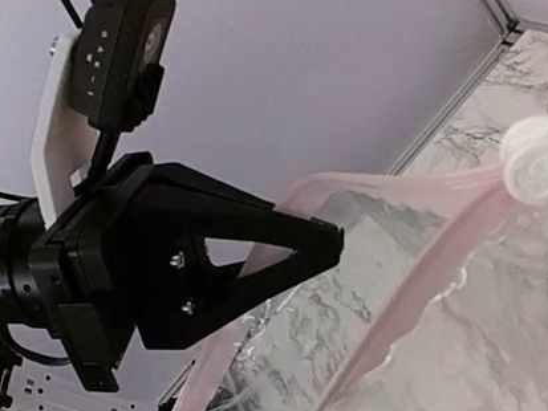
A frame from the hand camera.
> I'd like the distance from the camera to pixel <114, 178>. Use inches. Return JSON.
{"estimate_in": 7.4}
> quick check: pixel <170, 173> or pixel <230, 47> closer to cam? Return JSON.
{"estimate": "pixel <170, 173>"}
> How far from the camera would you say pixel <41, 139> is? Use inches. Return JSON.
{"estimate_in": 5.8}
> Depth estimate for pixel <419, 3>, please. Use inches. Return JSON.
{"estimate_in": 24.3}
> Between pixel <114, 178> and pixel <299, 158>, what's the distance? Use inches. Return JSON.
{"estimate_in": 19.4}
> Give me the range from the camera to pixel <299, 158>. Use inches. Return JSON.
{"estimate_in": 26.2}
